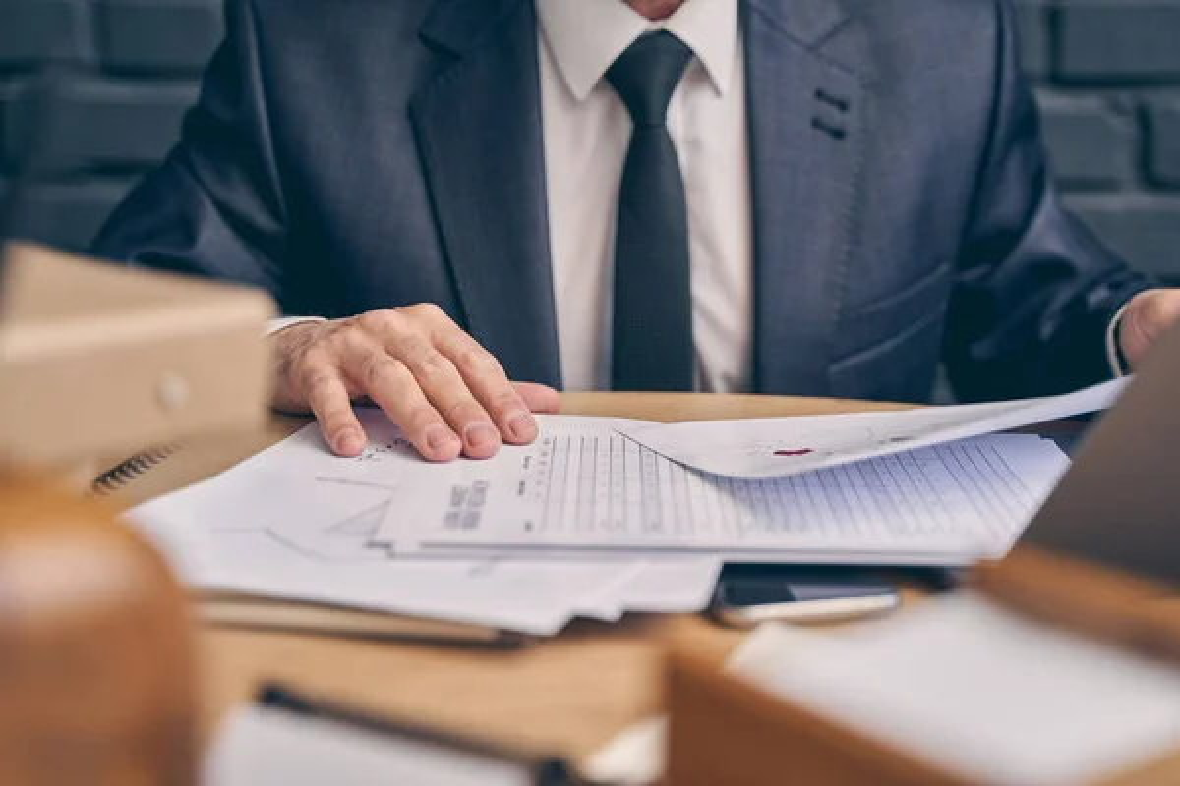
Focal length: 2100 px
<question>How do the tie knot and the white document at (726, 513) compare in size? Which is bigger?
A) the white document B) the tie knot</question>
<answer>A</answer>
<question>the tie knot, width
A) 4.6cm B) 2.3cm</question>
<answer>A</answer>
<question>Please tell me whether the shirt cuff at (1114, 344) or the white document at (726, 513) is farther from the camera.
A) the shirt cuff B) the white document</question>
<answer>A</answer>
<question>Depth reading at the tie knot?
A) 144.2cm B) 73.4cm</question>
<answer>A</answer>
